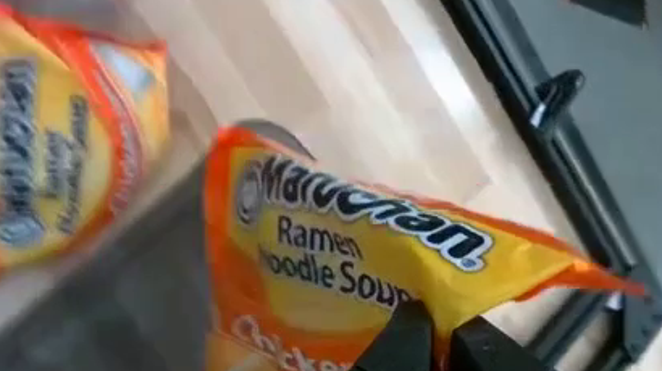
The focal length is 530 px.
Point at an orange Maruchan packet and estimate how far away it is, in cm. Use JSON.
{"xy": [52, 141], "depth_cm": 23.3}
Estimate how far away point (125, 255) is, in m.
0.282
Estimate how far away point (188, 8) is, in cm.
32.2
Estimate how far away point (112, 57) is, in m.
0.251
